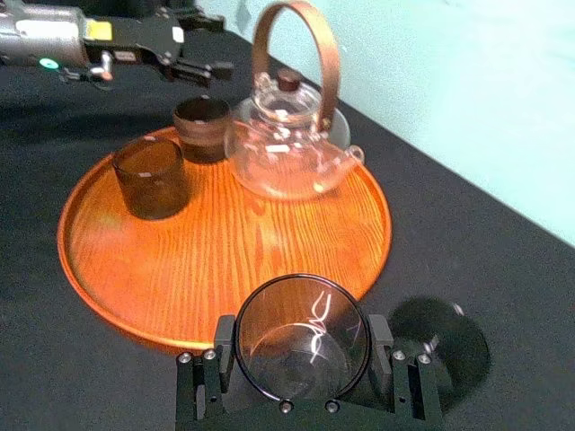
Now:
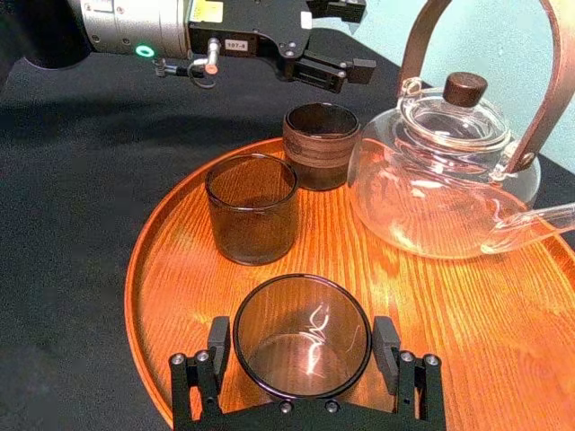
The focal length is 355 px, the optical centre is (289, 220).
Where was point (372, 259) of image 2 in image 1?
[246, 206]
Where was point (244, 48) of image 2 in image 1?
[132, 57]
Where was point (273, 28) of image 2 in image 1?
[152, 42]
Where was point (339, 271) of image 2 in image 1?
[222, 218]
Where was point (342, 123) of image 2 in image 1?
[219, 110]
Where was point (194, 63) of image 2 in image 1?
[92, 71]
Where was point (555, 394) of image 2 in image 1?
[356, 268]
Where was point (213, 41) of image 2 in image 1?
[105, 54]
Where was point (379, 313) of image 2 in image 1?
[250, 240]
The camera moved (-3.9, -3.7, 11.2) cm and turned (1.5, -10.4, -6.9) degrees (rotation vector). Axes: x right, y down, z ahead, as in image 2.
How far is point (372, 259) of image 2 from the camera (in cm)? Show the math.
In image 1: (246, 206)
Lens distortion: small
With the camera's turn undone = (246, 206) rotated by (-1.5, 10.4, 6.9) degrees = (312, 214)
Parallax in x = 312 - 372 = -60 px
Pixels from centre = 312 - 289 = 23 px
Depth = (focal length · move right - pixels from centre · move ahead) / parallax = (355 · (-3.9) - 23 · 11.2) / (-60) = (-1384.5 - 257.6) / (-60) = -1642.1 / (-60) = 27.4 cm
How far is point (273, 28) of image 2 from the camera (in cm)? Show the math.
In image 1: (152, 42)
Lens distortion: small
With the camera's turn undone = (152, 42) rotated by (-1.5, 10.4, 6.9) degrees = (243, 51)
Parallax in x = 243 - 273 = -30 px
Pixels from centre = 243 - 289 = -46 px
Depth = (focal length · move right - pixels from centre · move ahead) / parallax = (355 · (-3.9) - (-46) · 11.2) / (-30) = (-1384.5 - (-515.2)) / (-30) = -869.3 / (-30) = 29.0 cm
